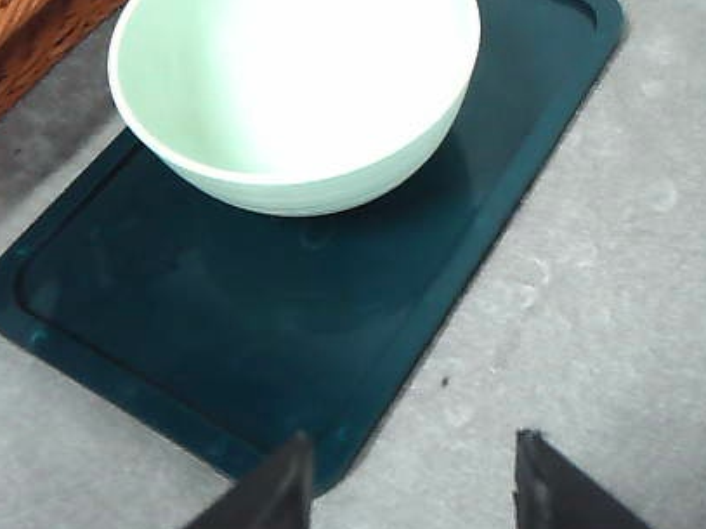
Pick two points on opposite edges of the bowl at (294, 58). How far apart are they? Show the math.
Physical size ≈ 13.0 cm
Opposite edges: (129, 2), (457, 111)
Size in pixels = sqrt((457 - 129)^2 + (111 - 2)^2) = 346 px
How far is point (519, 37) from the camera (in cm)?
35.7
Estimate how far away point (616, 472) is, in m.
0.263
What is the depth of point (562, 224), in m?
0.311
